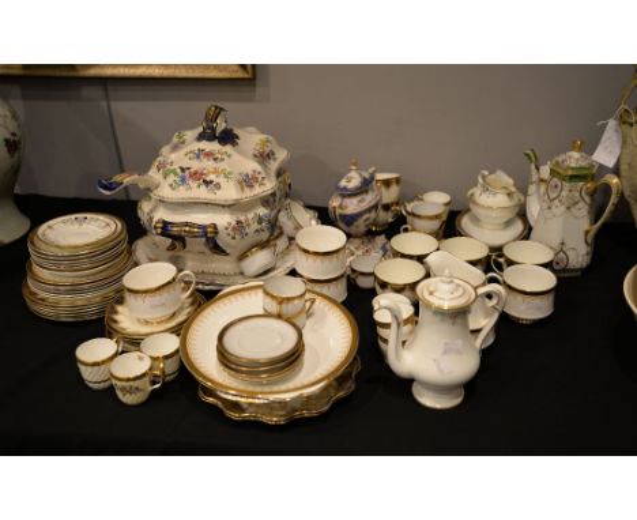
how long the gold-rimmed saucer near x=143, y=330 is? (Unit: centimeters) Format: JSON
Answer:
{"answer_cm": 16.4}
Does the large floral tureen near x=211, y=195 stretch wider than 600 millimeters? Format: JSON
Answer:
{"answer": false}
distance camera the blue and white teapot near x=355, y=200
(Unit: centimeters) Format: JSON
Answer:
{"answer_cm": 176.0}
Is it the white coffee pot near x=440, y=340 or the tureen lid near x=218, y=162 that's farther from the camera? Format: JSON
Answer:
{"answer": "tureen lid"}
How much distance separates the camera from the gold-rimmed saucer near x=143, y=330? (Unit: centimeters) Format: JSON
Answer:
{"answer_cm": 156.7}
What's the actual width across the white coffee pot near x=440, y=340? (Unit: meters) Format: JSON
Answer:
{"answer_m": 0.186}
